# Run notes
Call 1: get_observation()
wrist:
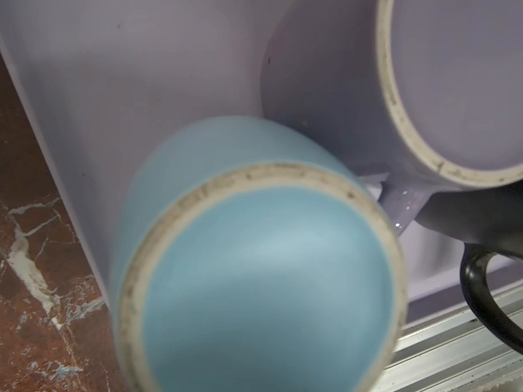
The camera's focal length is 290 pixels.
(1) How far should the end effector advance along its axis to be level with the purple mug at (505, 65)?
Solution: Estimated 2.0 centimetres.
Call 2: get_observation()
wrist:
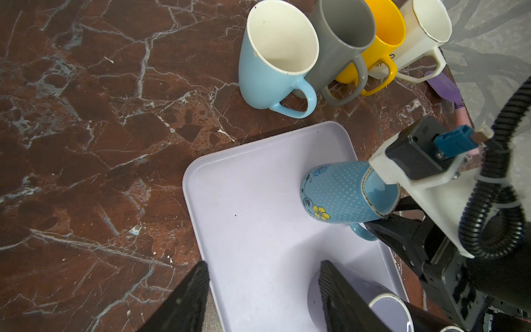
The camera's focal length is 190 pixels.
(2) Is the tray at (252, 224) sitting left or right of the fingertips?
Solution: Left, that's it.
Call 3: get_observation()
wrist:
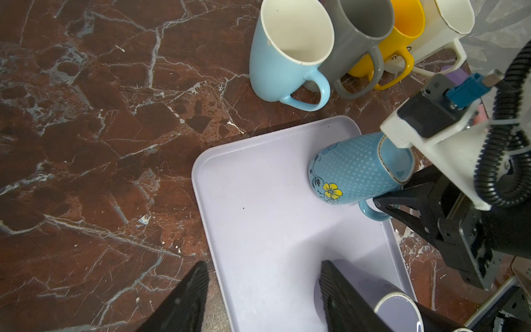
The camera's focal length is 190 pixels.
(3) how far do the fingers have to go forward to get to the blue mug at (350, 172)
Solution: Something like 12.5 centimetres.
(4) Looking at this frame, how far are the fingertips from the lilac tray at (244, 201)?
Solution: roughly 15.7 centimetres
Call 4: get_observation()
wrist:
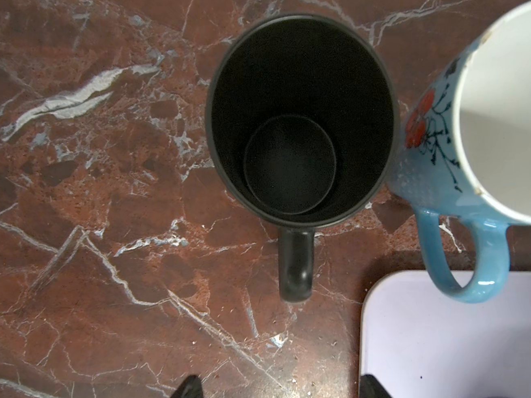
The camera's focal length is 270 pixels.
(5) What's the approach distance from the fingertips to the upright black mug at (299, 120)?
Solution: Estimated 15.2 centimetres.
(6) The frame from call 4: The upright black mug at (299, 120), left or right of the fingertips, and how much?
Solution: Looks like 1.7 centimetres right.
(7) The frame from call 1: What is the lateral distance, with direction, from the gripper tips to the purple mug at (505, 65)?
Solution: Should be 6.8 centimetres right.
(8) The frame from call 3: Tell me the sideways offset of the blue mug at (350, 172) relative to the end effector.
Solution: For the blue mug at (350, 172): 10.1 centimetres right.
